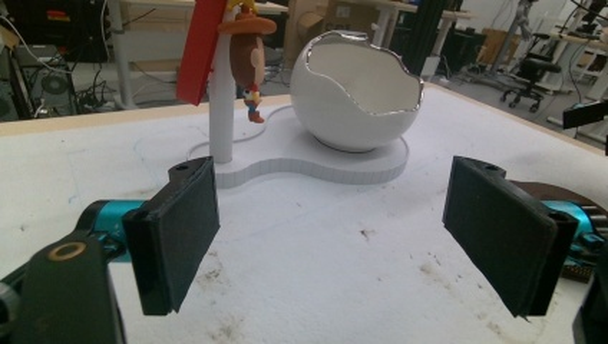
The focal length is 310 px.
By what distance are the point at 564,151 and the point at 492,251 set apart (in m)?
0.54

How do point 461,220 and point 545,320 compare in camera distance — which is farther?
point 545,320

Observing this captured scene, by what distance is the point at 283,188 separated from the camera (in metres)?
0.28

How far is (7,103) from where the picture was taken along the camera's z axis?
1.06m

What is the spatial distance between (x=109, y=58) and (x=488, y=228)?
2734 mm

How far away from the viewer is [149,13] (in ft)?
4.94

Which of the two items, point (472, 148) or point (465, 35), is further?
point (465, 35)

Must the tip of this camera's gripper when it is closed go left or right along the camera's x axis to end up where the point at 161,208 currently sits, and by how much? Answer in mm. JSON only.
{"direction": "left", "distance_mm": 41}

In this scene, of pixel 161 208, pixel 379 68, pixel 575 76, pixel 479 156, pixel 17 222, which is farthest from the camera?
pixel 575 76

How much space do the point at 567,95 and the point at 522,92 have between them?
681 millimetres

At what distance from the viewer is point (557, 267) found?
2.64 inches

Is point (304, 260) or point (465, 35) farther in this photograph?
point (465, 35)

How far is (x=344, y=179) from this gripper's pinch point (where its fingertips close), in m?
0.19

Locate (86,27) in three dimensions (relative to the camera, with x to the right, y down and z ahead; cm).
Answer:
(-146.3, -97.0, 207.5)

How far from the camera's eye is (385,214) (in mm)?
272

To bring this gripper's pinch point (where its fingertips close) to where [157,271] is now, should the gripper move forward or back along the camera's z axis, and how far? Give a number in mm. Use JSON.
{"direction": "back", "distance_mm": 45}

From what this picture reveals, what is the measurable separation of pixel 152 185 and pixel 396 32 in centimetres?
244.1

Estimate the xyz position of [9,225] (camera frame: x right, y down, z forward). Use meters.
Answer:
(-0.188, 0.034, 0.198)

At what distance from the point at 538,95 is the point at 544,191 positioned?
3.70 m

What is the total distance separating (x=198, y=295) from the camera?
0.584ft

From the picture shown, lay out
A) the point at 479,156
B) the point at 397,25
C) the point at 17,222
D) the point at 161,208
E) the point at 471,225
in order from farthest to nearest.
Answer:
the point at 397,25, the point at 479,156, the point at 17,222, the point at 471,225, the point at 161,208

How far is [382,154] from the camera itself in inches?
13.39

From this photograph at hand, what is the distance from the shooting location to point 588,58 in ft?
11.22

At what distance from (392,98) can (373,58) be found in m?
0.05

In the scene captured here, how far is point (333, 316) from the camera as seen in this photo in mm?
182

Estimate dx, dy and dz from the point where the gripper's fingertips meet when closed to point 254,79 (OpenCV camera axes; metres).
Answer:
(-0.043, -0.069, 0.094)

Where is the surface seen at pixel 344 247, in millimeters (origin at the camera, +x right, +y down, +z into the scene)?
(30, 56, 231)
